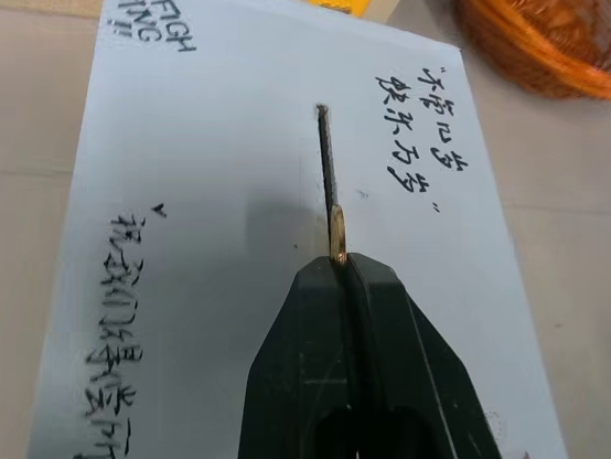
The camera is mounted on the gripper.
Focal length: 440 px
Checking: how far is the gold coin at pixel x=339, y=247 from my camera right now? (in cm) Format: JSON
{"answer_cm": 10.2}
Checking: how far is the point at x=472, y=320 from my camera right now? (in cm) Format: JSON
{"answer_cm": 12.0}
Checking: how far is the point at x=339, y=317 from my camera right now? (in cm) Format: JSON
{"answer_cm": 7.1}
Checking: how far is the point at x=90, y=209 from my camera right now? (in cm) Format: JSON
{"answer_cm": 9.8}
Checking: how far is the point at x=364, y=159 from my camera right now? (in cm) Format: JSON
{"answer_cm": 13.1}
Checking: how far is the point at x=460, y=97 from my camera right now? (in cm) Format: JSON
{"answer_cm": 15.9}
